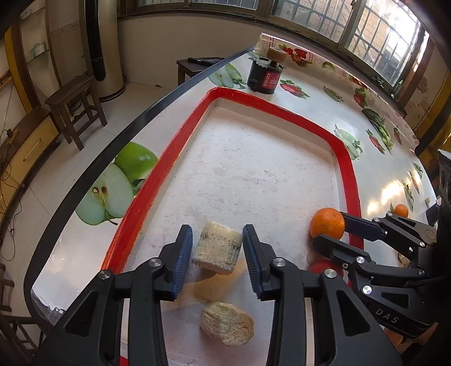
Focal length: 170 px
- Can you estimate how wide the pale fruit chunk actually is?
- 0.027m
- How far does the orange lie from the point of view of this shot?
- 0.129m
- what depth is the red-rimmed white tray at
- 0.190m
